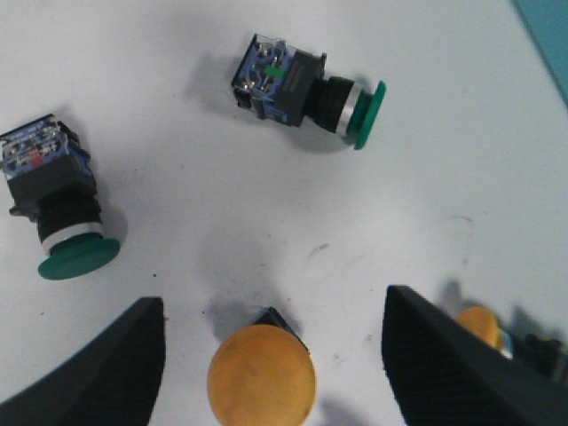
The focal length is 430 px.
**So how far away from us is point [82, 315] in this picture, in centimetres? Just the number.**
23.3

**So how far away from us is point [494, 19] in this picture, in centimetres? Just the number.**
27.7

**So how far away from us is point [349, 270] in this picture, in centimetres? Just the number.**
24.4

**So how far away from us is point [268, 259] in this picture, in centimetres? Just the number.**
24.3

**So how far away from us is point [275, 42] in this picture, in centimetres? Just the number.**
23.9

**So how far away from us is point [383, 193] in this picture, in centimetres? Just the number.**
25.3

